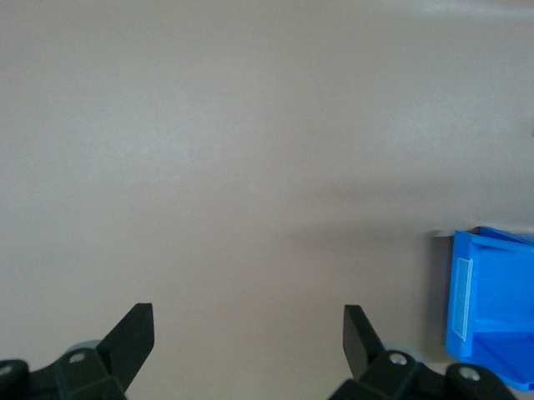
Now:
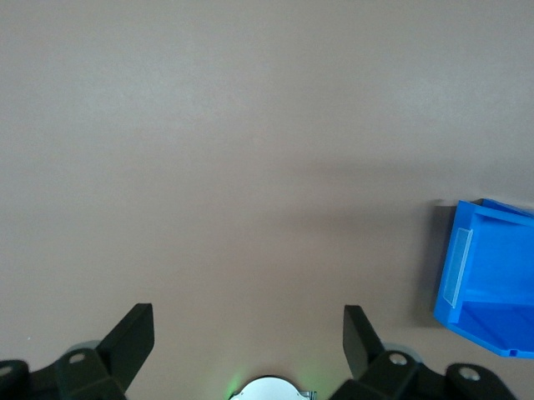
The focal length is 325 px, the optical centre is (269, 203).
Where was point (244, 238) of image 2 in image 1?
[246, 282]
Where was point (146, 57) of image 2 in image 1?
[144, 117]
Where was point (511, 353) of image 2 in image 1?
[530, 387]
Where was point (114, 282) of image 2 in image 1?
hidden
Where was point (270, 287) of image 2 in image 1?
[276, 330]
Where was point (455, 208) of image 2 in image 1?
[453, 238]
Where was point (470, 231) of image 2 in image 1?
[469, 261]
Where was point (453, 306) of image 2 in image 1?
[463, 338]
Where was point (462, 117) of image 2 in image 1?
[448, 150]
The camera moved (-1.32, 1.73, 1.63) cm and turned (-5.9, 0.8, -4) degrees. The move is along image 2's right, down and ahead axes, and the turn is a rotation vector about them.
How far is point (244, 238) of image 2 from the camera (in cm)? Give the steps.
In image 1: (246, 282)
Lens distortion: small
Without the rotation = (246, 282) rotated by (5.9, -0.8, 4) degrees = (238, 245)
Shift in y = 245 - 238 = 7 px, too small to triangulate
Estimated depth ≈ 64.7 cm
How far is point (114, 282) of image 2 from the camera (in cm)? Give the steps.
In image 1: hidden, so can't triangulate
Estimated depth ≈ 66.9 cm
